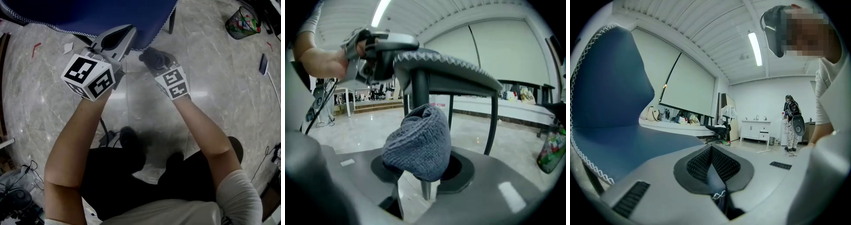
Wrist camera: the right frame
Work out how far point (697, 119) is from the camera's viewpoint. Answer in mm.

Estimated at 2134 millimeters.

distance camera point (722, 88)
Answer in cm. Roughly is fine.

296 centimeters, roughly.

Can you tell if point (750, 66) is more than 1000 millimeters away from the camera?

yes

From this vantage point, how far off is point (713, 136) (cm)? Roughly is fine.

Around 238 centimeters.

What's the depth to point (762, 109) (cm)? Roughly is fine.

About 238 centimeters from the camera.

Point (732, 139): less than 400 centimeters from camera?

yes

